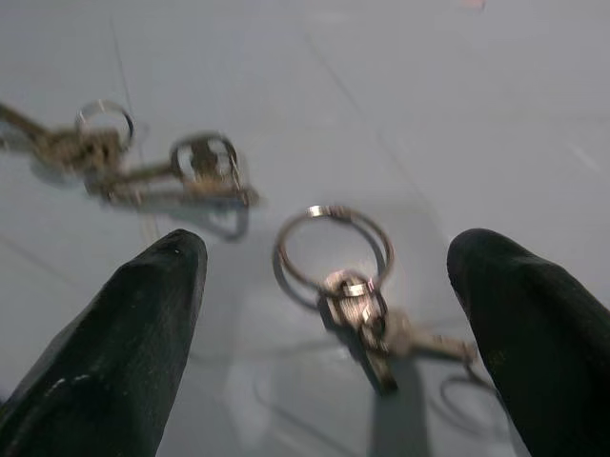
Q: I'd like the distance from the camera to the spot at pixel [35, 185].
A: Around 13.8 cm.
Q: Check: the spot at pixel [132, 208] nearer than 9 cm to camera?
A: No.
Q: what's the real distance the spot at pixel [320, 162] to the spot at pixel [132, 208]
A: Close to 7.7 cm.
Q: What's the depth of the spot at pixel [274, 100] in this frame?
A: It's roughly 19.1 cm from the lens.
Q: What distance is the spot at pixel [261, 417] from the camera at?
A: Depth: 10.4 cm.
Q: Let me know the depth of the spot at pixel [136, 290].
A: It's 6.8 cm away.
